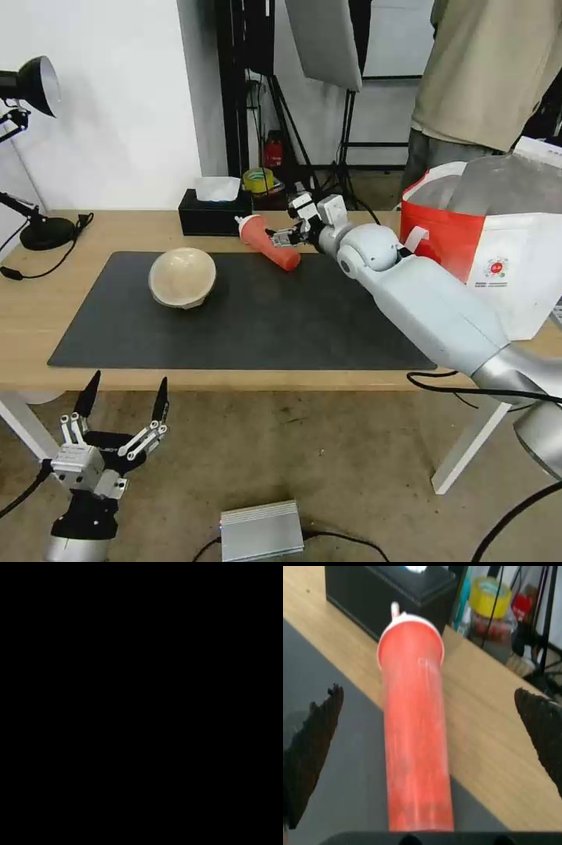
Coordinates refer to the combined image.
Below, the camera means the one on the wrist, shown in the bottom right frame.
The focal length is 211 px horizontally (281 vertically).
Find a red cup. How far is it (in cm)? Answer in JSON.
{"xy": [417, 720], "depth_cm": 21.7}
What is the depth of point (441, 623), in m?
0.384
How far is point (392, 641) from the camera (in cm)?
26.1
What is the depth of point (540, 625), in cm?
206.7
